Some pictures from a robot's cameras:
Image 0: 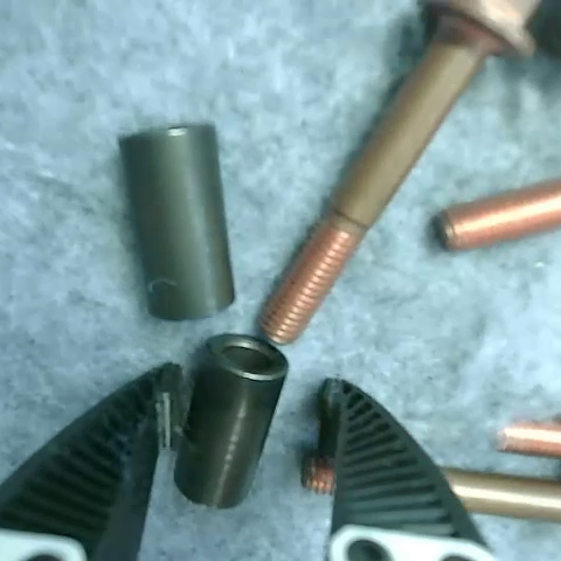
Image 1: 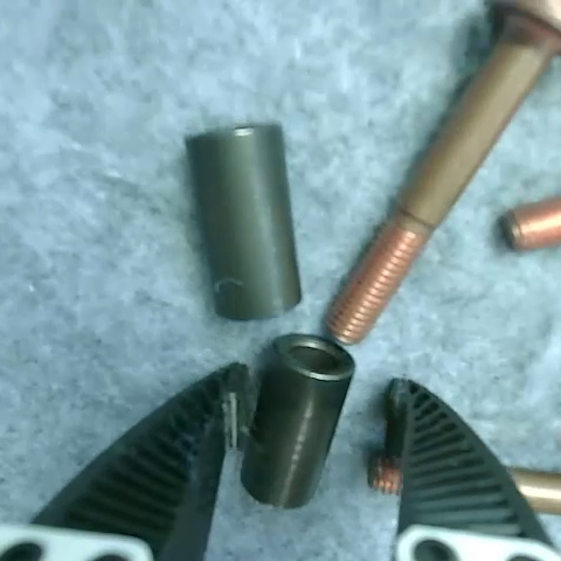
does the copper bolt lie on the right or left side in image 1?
right
